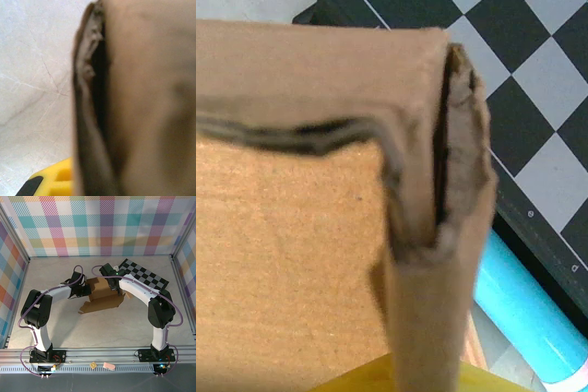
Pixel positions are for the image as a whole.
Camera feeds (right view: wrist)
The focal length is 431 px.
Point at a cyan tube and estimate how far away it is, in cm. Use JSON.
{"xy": [559, 353], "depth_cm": 22.9}
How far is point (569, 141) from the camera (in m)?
0.238
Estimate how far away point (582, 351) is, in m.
0.232
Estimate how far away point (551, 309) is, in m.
0.231
